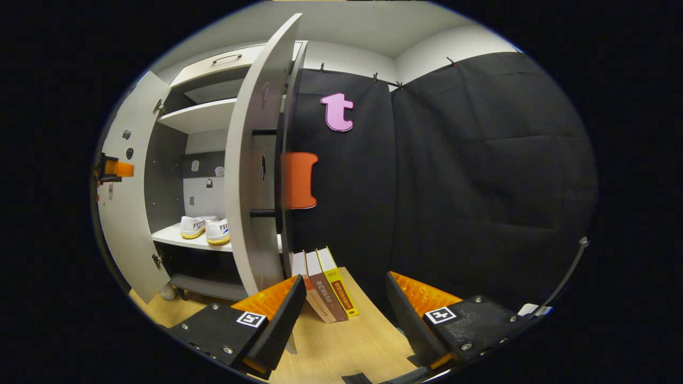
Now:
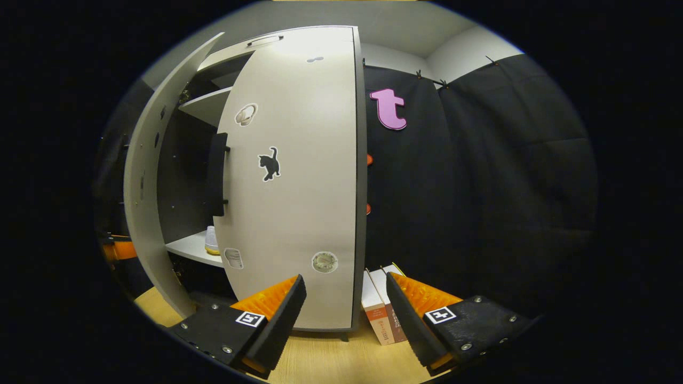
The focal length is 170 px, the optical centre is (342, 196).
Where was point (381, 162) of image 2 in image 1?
[325, 162]
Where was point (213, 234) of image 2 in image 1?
[186, 223]
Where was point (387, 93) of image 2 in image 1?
[337, 97]
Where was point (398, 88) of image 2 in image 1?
[350, 92]
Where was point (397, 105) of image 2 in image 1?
[345, 109]
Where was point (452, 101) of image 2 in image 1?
[403, 102]
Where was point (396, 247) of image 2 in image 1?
[341, 237]
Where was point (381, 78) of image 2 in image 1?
[335, 82]
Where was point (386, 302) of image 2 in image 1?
[310, 274]
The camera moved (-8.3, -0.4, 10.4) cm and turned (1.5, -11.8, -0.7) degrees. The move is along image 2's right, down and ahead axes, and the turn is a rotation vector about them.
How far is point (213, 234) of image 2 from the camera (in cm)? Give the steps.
In image 1: (186, 223)
Lens distortion: too large to triangulate
Depth by eye ≈ 27.4 cm
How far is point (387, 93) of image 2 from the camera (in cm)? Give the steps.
In image 1: (337, 97)
Lens distortion: too large to triangulate
Depth by eye ≈ 70.9 cm
